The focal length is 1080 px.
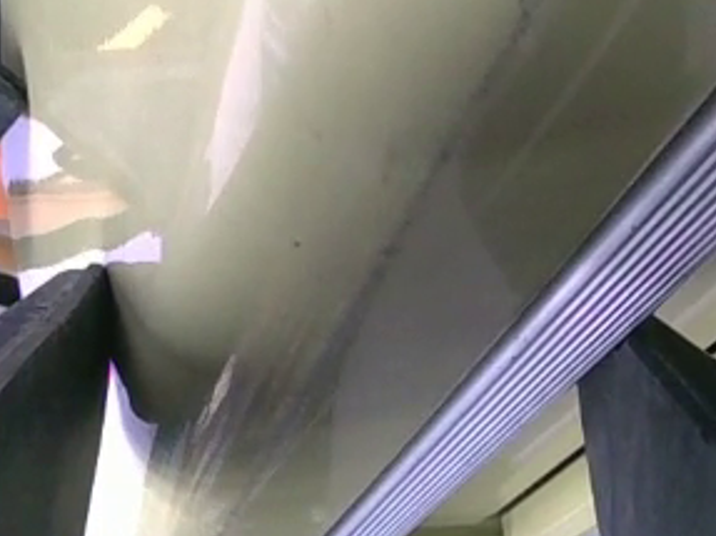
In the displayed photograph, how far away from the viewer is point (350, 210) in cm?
9.3

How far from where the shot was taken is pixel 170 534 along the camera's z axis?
15.7cm

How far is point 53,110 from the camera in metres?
0.196

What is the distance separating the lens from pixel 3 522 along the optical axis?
103mm
